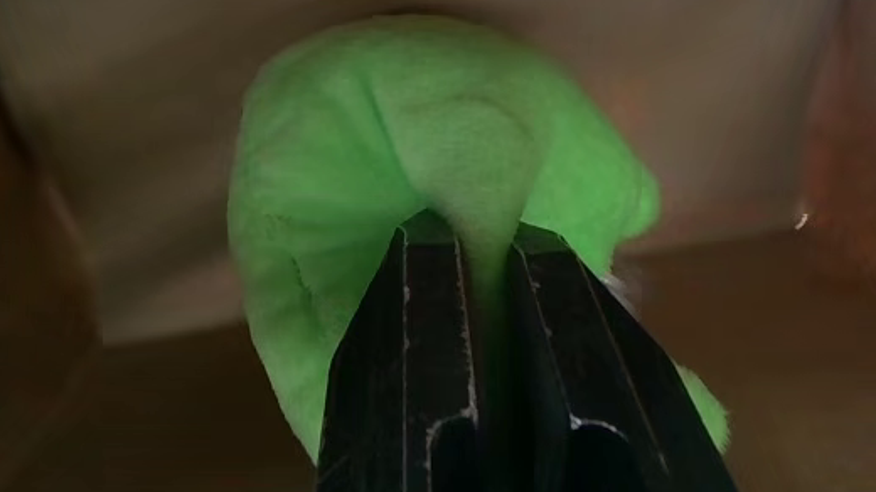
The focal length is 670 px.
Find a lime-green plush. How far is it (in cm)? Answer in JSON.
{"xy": [386, 118], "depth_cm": 9.6}
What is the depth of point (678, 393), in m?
0.06
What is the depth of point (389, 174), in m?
0.10
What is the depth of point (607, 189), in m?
0.12
